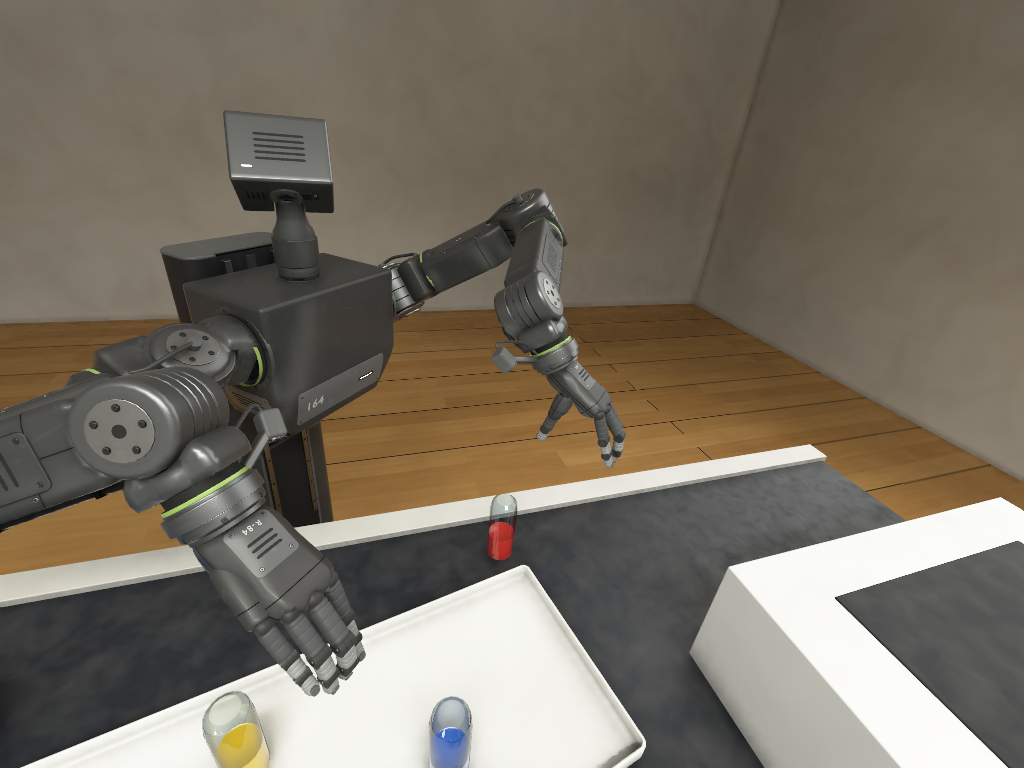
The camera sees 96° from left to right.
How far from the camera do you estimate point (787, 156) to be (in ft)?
12.49

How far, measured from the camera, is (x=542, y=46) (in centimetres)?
338.1

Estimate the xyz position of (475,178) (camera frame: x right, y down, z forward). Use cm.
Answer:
(-29.0, -163.1, 367.8)

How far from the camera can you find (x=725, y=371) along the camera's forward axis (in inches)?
139.28

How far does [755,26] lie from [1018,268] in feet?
8.93

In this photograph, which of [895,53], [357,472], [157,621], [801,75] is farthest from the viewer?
[801,75]

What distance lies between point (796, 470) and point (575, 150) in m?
3.48

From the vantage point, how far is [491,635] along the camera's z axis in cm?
65.0

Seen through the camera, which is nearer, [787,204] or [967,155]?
[967,155]

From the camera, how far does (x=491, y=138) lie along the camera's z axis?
3573 mm

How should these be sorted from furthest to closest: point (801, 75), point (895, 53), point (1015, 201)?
point (801, 75) → point (895, 53) → point (1015, 201)

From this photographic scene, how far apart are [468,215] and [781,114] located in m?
2.72

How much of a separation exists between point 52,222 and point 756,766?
170.99 inches

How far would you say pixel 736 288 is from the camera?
4415mm

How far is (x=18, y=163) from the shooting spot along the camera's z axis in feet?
9.23

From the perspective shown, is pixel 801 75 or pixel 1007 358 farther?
pixel 801 75

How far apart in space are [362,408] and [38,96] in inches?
103.67

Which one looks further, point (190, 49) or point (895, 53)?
point (895, 53)

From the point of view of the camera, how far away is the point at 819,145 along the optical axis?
3.55 metres

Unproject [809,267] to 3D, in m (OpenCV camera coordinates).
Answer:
(2.377, -0.931, 3.701)

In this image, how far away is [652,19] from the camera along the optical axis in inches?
138.71

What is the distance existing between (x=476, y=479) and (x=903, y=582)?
177.7 centimetres

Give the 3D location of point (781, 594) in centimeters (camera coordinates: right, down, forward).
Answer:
(31.5, 24.6, 54.2)
